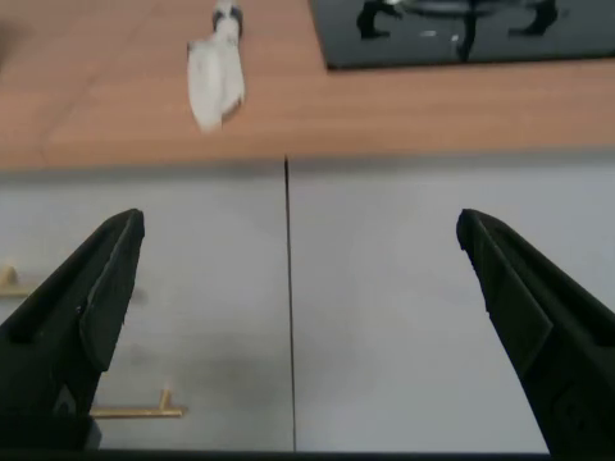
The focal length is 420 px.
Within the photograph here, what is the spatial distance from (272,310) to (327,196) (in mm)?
163

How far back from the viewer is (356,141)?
11.11 inches

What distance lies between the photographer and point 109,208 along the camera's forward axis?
31.4 centimetres

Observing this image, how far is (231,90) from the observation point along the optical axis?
290 millimetres

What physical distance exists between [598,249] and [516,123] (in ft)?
0.619

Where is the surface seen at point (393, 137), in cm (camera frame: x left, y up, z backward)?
(-5.7, 6.2, -28.5)

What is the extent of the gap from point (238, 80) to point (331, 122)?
7.6cm

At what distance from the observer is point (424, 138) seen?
0.946 feet

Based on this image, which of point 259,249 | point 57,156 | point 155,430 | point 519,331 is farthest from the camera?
point 155,430

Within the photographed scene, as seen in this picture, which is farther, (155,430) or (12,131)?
(155,430)

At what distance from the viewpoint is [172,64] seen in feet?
1.153

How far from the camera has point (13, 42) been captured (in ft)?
1.294

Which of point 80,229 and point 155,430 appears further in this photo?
point 155,430

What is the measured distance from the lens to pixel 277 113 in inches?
11.34

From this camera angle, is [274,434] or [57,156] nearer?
[57,156]

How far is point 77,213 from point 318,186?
0.189 metres

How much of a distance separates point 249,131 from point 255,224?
0.310 feet

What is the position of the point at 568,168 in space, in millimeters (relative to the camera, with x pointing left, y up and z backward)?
(-192, 46, -326)

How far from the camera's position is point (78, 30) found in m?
0.423

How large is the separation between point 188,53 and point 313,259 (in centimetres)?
20.8

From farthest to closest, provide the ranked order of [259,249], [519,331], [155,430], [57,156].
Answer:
[155,430]
[259,249]
[57,156]
[519,331]

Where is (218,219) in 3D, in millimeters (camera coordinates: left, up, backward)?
(73, 9, -336)

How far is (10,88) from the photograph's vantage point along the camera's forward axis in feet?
1.043
